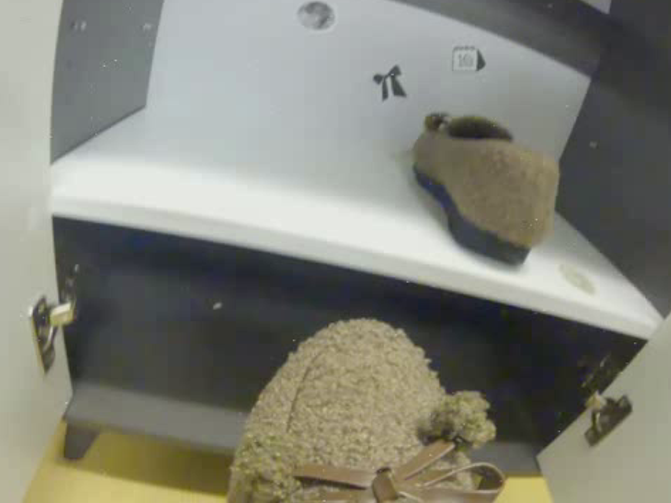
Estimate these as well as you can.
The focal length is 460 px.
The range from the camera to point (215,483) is 34.3 cm.
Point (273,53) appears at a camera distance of 41.5 cm.
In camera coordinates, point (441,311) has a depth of 49.1 cm.
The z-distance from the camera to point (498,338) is 48.2 cm.
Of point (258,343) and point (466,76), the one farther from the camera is point (466,76).
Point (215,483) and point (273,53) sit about 46.8 cm from each other.
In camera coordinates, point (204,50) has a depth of 40.4 cm.
